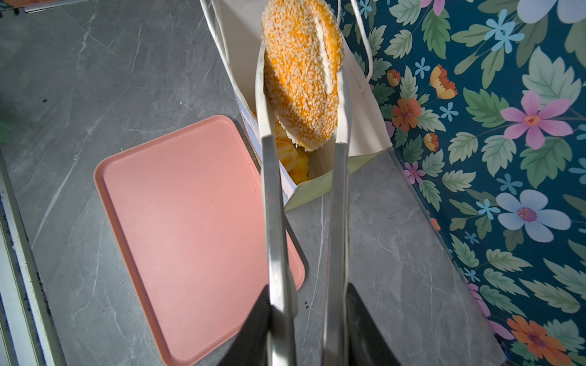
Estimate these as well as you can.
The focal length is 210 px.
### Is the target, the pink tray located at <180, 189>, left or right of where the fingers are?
Left

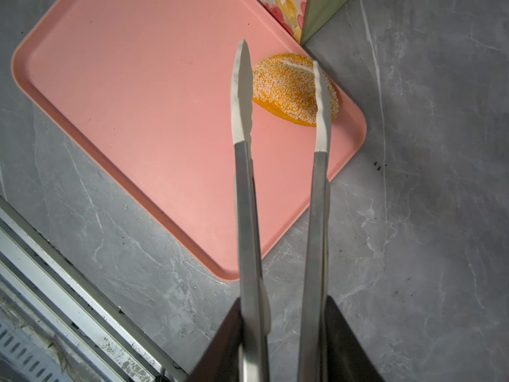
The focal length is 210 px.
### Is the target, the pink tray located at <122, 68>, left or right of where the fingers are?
Left

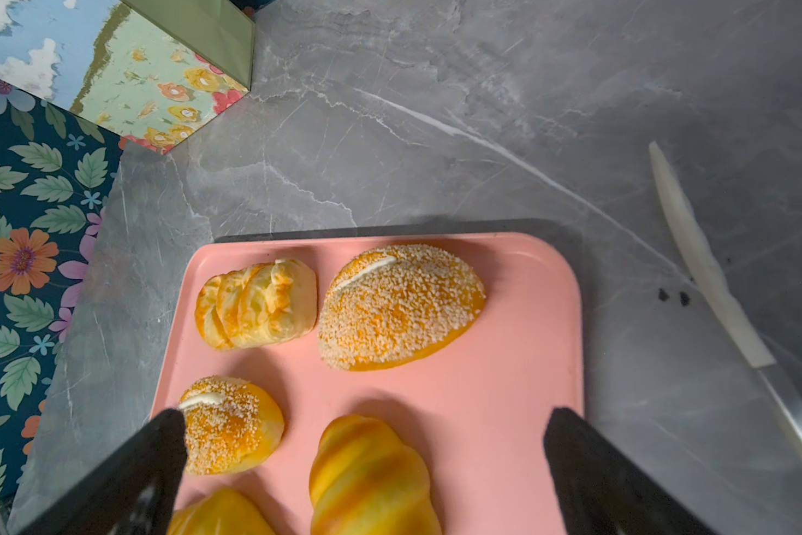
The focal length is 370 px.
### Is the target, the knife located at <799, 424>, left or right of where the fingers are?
Right

